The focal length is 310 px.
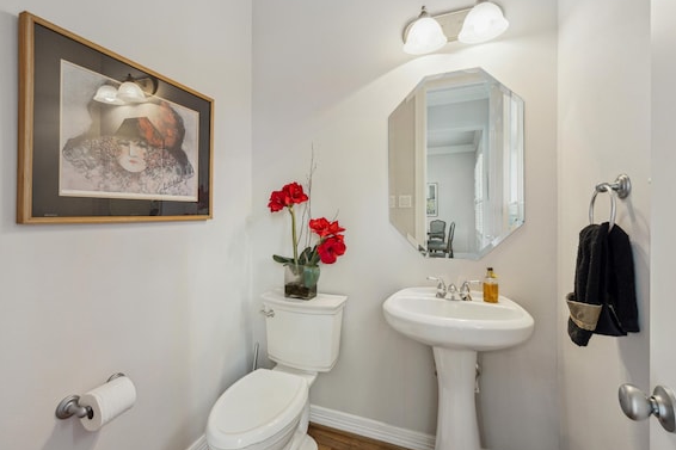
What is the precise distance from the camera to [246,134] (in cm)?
187

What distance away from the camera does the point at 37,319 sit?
900 millimetres

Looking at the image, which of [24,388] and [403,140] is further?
[403,140]

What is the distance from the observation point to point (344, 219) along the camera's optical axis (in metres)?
1.74

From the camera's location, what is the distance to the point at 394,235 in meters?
1.66

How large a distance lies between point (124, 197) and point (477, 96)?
1594 millimetres

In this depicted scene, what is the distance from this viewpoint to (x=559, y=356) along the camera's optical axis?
1.41 meters

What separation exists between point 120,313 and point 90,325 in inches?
4.2

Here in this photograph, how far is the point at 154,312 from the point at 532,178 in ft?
5.74

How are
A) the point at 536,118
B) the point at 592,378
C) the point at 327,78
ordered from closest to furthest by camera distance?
the point at 592,378, the point at 536,118, the point at 327,78

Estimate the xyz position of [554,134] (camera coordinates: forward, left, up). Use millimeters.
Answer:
(1415, -938, 396)

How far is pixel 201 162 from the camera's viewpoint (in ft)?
4.94

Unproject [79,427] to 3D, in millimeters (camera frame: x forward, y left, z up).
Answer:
(1021, 883, -691)

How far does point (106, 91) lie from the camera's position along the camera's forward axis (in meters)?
1.06

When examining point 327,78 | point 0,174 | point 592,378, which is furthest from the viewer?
point 327,78

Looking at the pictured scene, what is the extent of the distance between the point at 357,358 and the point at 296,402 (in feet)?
1.80

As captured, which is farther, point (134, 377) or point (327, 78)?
point (327, 78)

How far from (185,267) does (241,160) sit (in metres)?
0.72

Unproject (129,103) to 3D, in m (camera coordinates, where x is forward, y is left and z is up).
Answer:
(1.14, 0.80, 0.46)

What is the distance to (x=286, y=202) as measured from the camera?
1.62 meters

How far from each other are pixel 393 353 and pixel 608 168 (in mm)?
1205

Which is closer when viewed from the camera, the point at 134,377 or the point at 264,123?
the point at 134,377

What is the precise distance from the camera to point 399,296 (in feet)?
4.88
